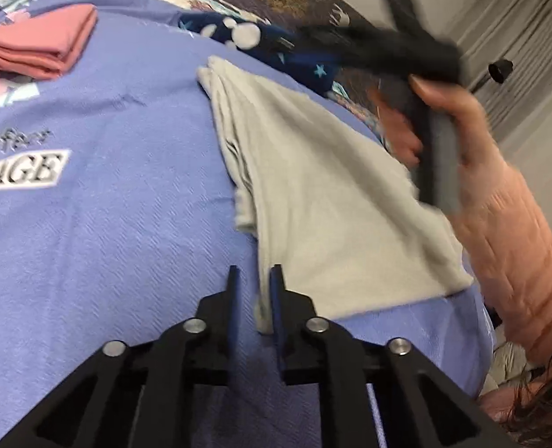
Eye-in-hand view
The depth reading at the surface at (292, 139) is 23.2 centimeters.
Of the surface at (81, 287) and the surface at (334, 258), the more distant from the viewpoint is the surface at (334, 258).
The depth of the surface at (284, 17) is 93.6 centimeters.
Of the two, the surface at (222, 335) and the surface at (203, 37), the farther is the surface at (203, 37).
